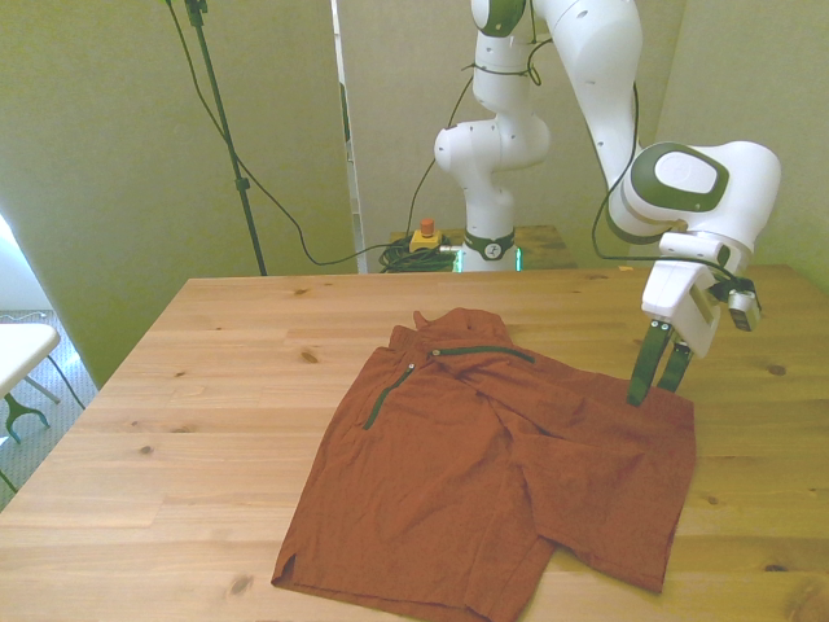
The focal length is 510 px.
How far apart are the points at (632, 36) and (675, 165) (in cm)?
19.2
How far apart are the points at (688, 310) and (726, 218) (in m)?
0.123
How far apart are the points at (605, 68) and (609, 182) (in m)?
0.157
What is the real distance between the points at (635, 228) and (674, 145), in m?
0.122
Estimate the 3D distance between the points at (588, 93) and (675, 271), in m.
0.311
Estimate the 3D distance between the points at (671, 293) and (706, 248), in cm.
6.6
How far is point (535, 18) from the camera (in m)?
0.777
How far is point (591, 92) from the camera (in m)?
0.716
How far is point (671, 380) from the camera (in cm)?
65.3
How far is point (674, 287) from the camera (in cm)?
55.3
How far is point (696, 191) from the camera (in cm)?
59.7
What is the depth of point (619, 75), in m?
0.695
